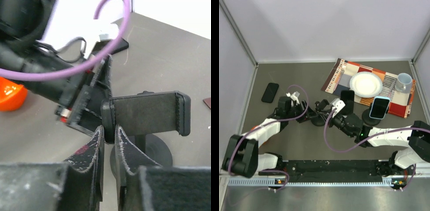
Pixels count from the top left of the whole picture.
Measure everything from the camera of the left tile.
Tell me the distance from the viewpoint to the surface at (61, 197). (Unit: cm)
Depth: 4.0cm.

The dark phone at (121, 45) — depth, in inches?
Around 21.8in.

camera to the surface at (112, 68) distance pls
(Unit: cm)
50.2cm, roughly.

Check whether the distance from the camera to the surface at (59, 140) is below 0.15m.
no

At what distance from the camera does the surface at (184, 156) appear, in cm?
30.7cm or so.

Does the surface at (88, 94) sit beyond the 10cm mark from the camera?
yes

